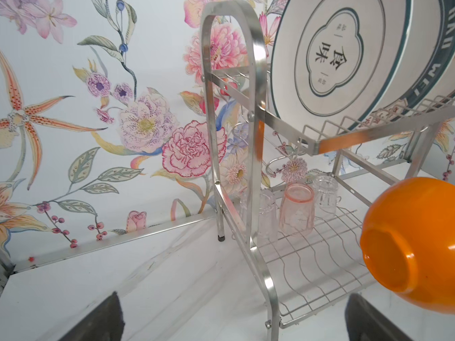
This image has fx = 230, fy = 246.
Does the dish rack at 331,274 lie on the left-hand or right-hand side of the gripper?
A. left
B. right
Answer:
B
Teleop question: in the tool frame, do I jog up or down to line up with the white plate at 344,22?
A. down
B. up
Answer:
B
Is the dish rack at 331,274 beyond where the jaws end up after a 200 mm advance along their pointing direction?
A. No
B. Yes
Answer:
B
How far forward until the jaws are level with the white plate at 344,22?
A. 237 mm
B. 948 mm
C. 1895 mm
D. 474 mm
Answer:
A
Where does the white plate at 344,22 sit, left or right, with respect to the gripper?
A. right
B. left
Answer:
A
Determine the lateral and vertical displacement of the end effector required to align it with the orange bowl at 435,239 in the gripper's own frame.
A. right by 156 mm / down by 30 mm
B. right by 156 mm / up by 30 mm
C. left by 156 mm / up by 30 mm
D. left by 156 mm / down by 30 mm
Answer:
A
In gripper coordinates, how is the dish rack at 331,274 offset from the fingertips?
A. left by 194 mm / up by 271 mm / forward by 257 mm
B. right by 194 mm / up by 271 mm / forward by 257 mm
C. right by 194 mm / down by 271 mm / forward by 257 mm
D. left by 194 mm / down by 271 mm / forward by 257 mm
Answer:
C
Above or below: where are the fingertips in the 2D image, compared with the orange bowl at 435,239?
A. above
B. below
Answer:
B
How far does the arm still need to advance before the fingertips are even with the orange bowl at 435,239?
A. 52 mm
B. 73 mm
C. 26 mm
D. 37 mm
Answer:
B
